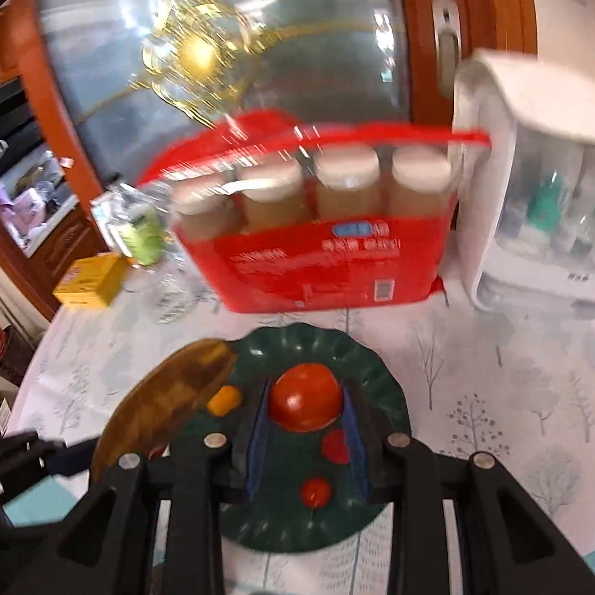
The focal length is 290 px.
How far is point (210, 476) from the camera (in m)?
0.064
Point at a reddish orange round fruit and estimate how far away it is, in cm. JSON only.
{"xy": [305, 397], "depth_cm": 10.5}
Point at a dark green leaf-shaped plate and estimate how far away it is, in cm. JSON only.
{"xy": [276, 523], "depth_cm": 20.8}
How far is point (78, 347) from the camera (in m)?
0.397
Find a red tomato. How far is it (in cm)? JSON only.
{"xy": [316, 491], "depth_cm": 21.0}
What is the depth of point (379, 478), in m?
0.067
